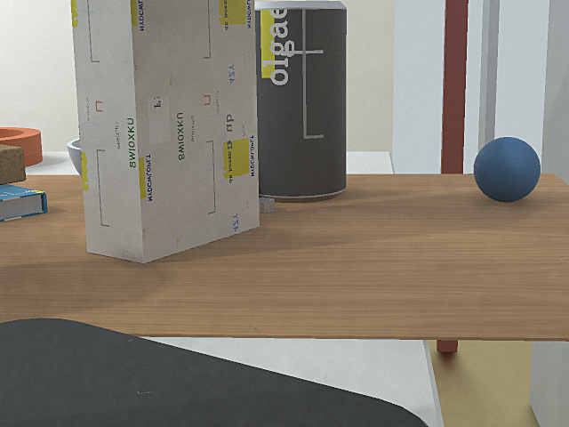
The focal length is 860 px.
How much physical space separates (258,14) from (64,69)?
1.930 ft

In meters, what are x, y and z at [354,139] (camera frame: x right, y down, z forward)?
(0.083, -0.089, 1.031)

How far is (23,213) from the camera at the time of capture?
1.669ft

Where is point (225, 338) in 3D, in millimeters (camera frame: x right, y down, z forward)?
(-21, 45, 311)

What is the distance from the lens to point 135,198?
1.305ft

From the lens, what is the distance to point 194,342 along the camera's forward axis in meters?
0.308

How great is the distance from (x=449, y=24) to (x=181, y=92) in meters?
1.913

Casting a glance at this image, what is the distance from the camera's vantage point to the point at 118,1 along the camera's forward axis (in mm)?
381

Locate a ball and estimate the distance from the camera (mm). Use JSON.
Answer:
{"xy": [507, 169], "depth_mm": 507}

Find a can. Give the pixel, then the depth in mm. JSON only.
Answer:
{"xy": [301, 100], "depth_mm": 519}

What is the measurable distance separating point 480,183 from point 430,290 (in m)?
0.180

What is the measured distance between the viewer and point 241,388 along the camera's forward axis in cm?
24.4

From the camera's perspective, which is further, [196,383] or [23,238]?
[23,238]

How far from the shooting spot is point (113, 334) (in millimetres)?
288

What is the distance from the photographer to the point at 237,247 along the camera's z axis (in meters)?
0.432

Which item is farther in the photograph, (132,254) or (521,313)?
(132,254)

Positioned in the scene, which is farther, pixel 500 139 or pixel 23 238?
pixel 500 139

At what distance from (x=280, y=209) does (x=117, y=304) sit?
188 mm

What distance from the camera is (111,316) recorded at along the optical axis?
333mm
